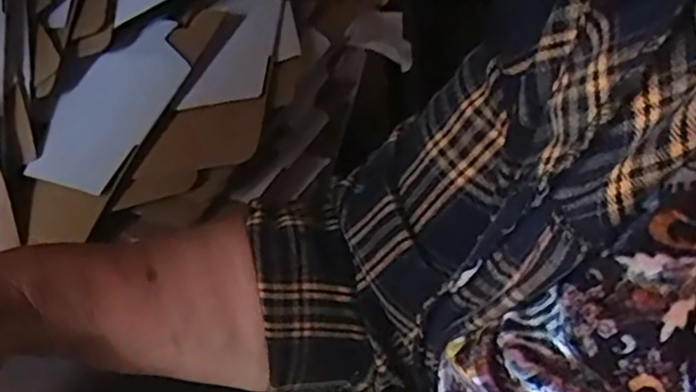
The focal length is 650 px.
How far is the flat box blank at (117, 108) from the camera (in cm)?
51.5
